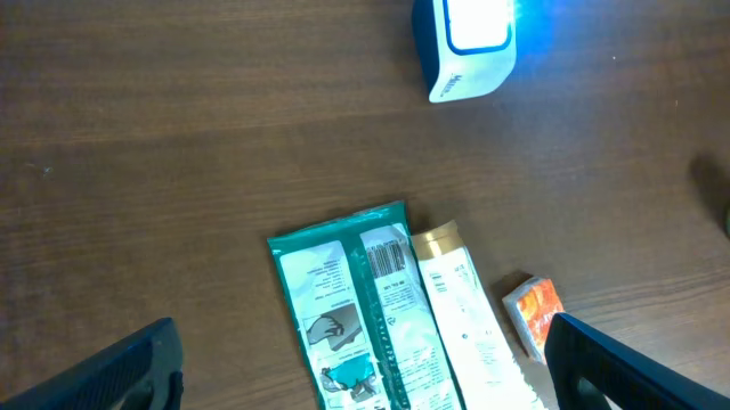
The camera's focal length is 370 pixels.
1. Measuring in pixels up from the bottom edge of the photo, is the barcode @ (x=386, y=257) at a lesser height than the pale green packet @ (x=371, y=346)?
no
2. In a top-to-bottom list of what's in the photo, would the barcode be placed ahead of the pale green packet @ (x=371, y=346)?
yes
